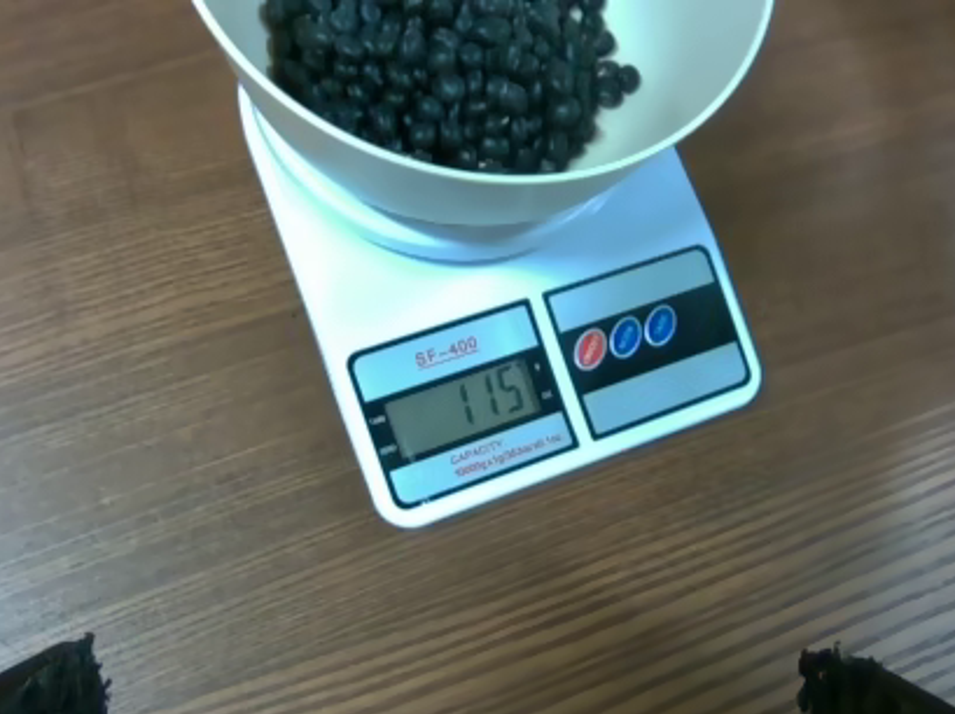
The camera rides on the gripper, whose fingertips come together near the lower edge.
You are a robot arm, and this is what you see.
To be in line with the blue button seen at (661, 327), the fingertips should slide 68 mm right.
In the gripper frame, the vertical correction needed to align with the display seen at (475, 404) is 38 mm down.
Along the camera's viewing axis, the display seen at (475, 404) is 262 mm out.
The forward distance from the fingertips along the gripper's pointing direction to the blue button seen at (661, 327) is 193 mm.
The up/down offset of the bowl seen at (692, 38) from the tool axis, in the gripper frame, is 76 mm up.
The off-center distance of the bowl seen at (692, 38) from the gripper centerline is 70 mm right.
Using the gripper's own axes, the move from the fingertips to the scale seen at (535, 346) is 22 mm right, 22 mm down and 181 mm forward.
